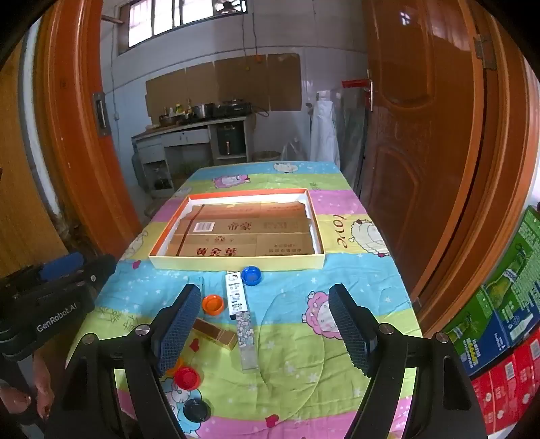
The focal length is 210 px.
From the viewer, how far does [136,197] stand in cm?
221.0

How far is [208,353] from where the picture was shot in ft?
0.726

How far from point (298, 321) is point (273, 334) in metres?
0.036

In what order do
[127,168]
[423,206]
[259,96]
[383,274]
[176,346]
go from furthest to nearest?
[127,168], [259,96], [423,206], [383,274], [176,346]

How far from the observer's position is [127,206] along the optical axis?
1.324 ft

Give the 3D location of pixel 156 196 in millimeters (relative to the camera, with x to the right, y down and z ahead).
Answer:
(-1252, -396, 2118)

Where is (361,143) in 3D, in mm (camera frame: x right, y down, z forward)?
(630, -576, 1185)

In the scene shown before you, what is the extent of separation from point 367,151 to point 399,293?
1077 millimetres

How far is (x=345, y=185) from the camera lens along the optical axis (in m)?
0.573

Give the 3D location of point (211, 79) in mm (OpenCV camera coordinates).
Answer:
(-592, -1630, 1753)

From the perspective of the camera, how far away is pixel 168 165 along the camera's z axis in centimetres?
187.0

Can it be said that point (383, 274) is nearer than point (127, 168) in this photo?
Yes

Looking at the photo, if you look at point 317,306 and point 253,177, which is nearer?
point 317,306

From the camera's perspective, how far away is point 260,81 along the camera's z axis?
1758 mm

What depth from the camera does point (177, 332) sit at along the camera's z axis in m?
0.084

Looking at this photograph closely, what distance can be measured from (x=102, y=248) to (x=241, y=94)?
2121 mm

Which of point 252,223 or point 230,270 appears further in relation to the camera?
point 252,223

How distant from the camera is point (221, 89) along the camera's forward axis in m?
1.824

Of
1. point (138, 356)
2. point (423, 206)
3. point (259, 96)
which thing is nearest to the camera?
point (138, 356)

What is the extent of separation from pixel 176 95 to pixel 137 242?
225.7 cm

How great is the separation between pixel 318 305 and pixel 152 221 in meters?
0.435

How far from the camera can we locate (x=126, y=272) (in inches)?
13.20

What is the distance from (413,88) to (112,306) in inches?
39.66
